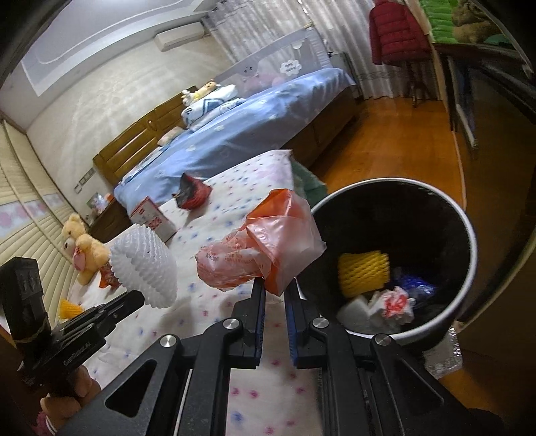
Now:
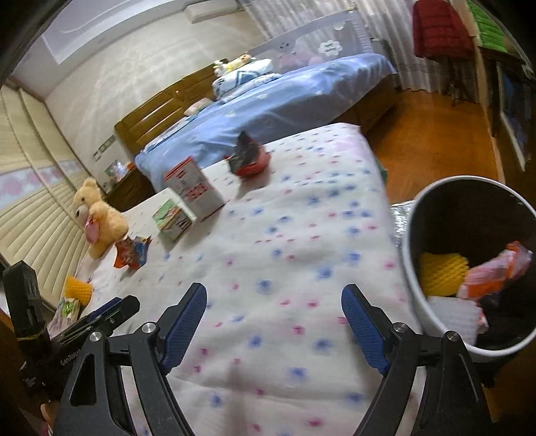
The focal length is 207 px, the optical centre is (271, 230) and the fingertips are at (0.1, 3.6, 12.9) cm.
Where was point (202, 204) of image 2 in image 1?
[160, 233]
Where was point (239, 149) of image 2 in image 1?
[184, 187]
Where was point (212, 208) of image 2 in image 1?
[167, 235]
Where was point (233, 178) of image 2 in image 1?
[183, 210]
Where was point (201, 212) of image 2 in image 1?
[160, 239]
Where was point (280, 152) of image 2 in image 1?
[219, 184]
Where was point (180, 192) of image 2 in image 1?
[144, 224]
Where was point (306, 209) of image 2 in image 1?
[224, 231]
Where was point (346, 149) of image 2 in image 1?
[264, 176]
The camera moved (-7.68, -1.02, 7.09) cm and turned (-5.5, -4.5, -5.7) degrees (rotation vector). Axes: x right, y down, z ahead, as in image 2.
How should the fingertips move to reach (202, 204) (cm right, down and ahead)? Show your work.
In image 1: (160, 233)
Lens distortion: too large to triangulate
Depth ≈ 27.7 cm
Right of the camera ≈ -9.7 cm
Down from the camera ≈ -3.7 cm
Offset = (right, down, depth) - fingertips = (-9.7, -3.7, 27.7) - (0.1, 3.6, 12.9) = (-9.8, -7.3, 14.8) cm
Between the fingers? no
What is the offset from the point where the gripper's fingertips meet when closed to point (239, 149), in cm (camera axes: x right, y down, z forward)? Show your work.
In image 1: (184, 187)
Lens distortion: too large to triangulate
Depth ≈ 26.2 cm
Right of the camera ≈ -4.4 cm
Down from the camera ≈ -10.9 cm
Offset = (right, down, depth) - fingertips = (-4.4, -10.9, 26.2) - (0.1, 3.6, 12.9) = (-4.5, -14.5, 13.3) cm
Between the fingers? no
